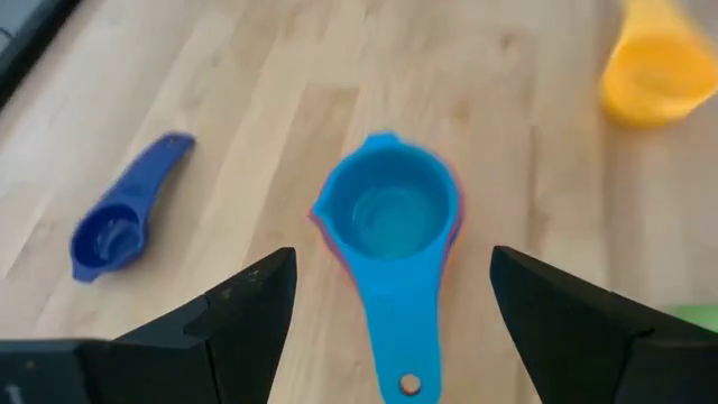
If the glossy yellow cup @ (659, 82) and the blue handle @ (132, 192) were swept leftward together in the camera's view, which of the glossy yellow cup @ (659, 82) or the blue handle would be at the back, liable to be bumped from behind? The glossy yellow cup.
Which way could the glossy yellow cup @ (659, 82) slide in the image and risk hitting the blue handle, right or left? Left.
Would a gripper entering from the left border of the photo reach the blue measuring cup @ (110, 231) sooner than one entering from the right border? Yes.
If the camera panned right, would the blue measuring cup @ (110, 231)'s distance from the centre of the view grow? Yes.
